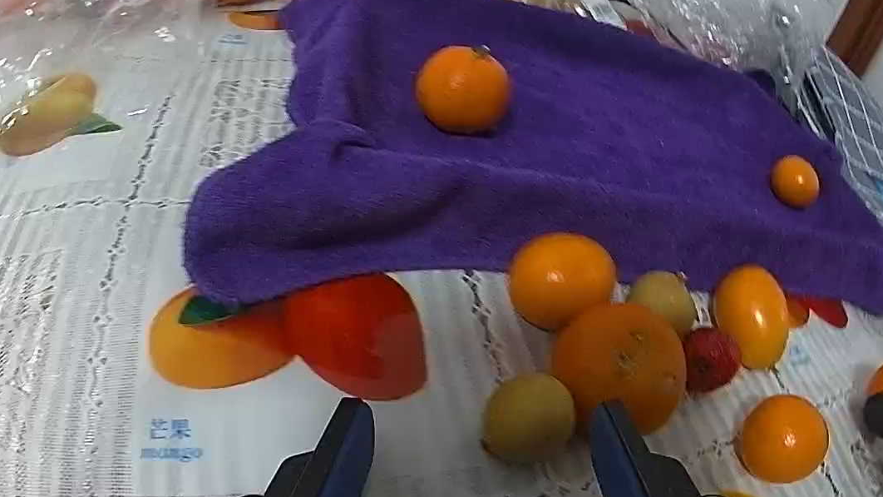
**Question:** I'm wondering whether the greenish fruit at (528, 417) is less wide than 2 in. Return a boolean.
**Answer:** true

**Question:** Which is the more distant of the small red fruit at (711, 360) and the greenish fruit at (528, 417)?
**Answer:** small red fruit

